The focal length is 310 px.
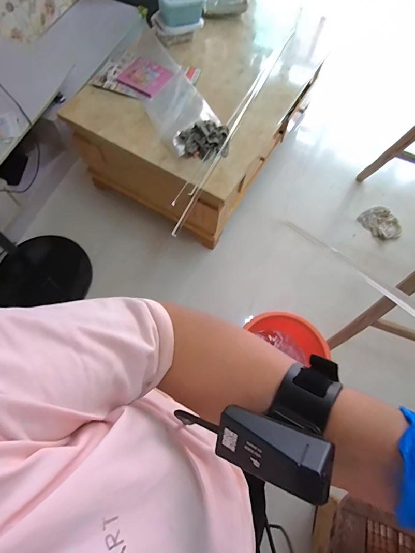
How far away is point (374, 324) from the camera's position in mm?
1237

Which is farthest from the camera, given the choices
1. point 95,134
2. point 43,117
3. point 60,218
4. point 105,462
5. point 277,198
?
point 277,198

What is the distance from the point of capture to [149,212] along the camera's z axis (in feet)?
5.305

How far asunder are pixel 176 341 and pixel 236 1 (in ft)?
5.519

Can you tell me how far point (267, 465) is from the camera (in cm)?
17.8

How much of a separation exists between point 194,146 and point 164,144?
0.411 ft

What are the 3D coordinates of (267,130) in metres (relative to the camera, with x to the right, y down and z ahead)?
(0.250, -0.605, 1.269)

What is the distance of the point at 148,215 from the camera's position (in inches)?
63.69

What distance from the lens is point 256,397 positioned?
0.766 feet

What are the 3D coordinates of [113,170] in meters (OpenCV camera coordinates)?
(-0.470, -0.529, 1.533)

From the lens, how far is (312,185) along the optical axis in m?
1.741

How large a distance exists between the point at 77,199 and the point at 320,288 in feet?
4.629

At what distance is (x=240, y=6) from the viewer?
4.474 ft

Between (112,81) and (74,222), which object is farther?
(74,222)

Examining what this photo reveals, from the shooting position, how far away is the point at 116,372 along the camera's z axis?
21.7cm

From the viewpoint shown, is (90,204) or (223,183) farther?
(90,204)

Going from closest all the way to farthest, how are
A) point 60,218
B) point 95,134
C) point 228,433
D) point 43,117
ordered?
point 228,433 < point 95,134 < point 43,117 < point 60,218

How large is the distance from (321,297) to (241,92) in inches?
44.27

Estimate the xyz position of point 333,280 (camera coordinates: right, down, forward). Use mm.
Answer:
(701, 24, 1705)

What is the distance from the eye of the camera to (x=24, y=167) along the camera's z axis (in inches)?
59.15

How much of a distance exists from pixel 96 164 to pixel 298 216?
1.131 metres

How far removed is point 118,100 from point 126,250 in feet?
2.239

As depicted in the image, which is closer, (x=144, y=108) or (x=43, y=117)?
(x=144, y=108)
